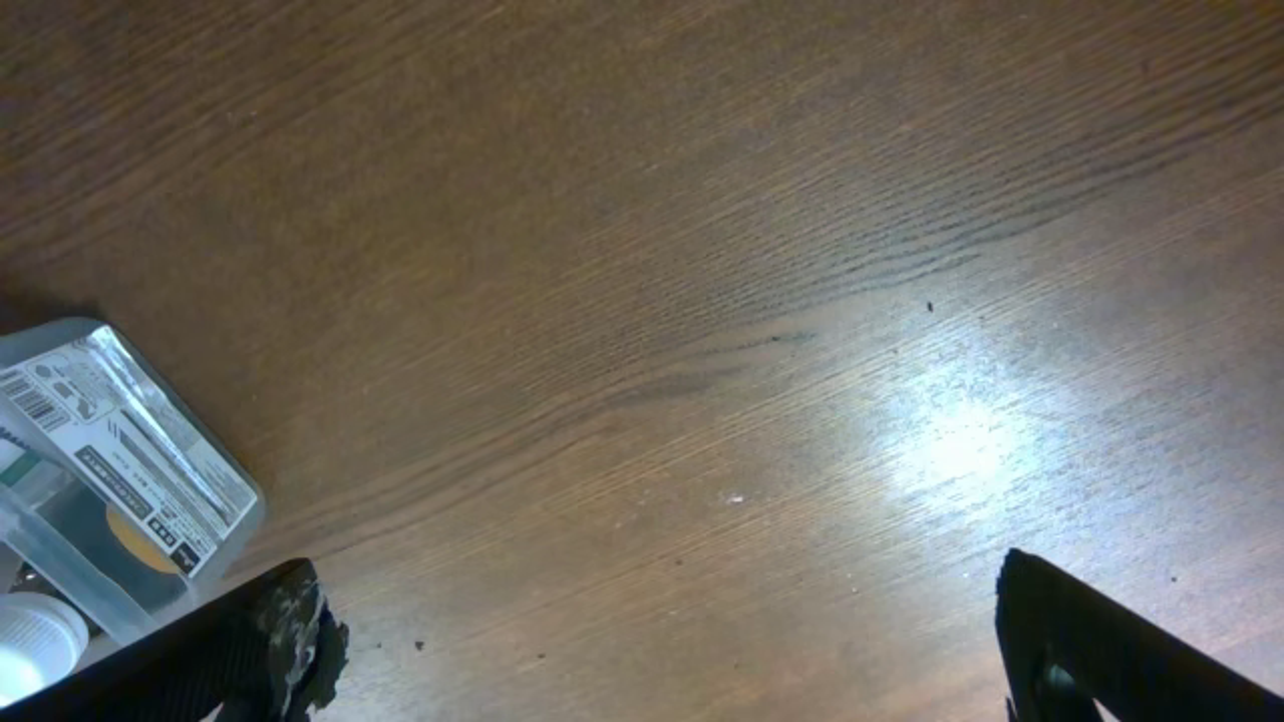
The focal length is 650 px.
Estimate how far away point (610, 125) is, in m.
0.250
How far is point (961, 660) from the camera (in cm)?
35.8
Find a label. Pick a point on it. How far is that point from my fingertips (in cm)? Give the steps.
Where the fingertips would meet: pixel (634, 597), depth ~ 9.5 cm
Label: pixel (91, 400), depth ~ 23.0 cm
Forward = object depth - fingertip depth = 23.0 - 9.5 = 13.5 cm
Right of the fingertips ~ -19.4 cm
Down from the fingertips ~ -2.0 cm
Straight-line distance = sqrt(forward**2 + right**2 + down**2) = sqrt(13.5**2 + (-19.4)**2 + (-2.0)**2) = 23.7 cm
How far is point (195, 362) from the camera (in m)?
0.272
